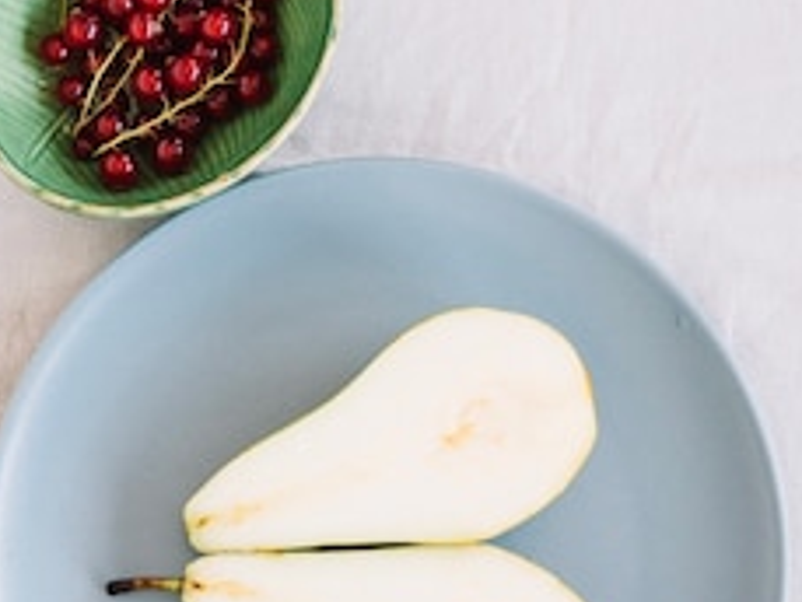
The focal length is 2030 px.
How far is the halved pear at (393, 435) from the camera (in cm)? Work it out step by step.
Edge pixels: (198, 554), (525, 314)
True size ≈ 11.0 cm
Apparent size = √((525 − 198)² + (554 − 314)²) = 406 px
Depth = focal length × true size / apparent size = 2030 × 11.0 / 406 = 55.0 cm
